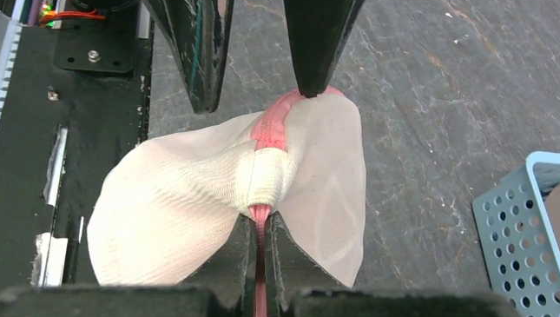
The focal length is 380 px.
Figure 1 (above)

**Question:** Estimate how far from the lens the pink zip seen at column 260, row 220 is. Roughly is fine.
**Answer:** 13cm.

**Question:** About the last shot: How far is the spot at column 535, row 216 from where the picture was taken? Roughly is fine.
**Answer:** 31cm.

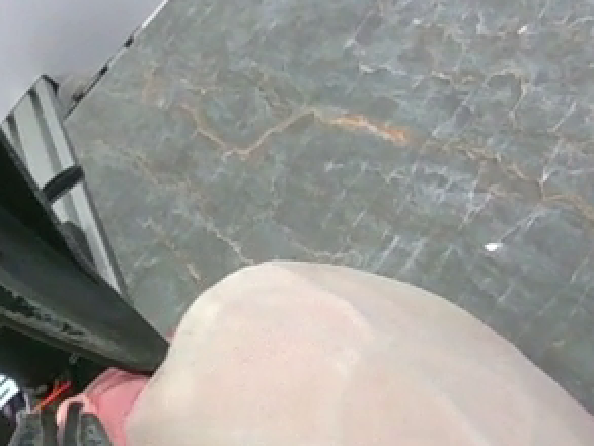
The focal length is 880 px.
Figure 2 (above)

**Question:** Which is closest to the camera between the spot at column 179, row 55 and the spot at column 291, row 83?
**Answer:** The spot at column 291, row 83.

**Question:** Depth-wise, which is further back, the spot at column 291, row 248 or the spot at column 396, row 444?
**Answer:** The spot at column 291, row 248.

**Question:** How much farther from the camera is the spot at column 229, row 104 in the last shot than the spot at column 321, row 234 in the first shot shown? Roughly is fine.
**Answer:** 37cm.

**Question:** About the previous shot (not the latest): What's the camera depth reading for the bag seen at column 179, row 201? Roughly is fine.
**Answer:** 16cm.

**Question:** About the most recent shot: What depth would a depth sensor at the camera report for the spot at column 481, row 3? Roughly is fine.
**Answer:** 45cm.

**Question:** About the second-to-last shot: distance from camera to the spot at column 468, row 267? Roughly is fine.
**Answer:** 35cm.

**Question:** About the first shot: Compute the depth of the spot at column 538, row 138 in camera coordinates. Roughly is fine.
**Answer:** 46cm.

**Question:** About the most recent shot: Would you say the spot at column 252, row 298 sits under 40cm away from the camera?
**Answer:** Yes.

